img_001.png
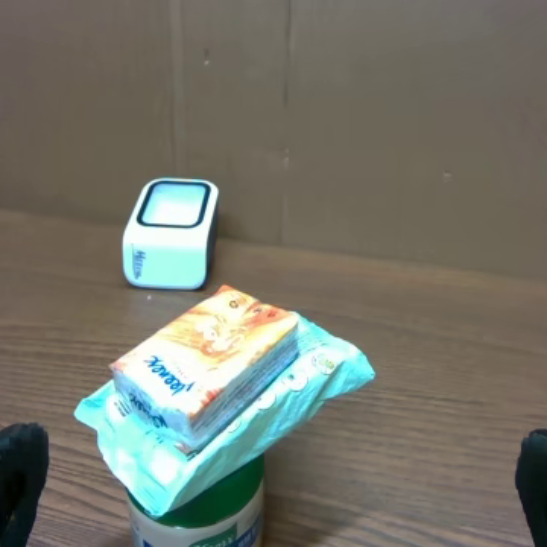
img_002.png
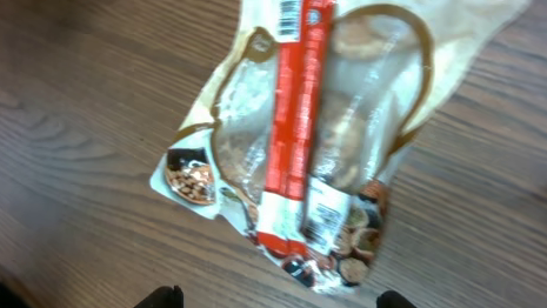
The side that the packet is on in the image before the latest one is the left.
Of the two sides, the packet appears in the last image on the right.
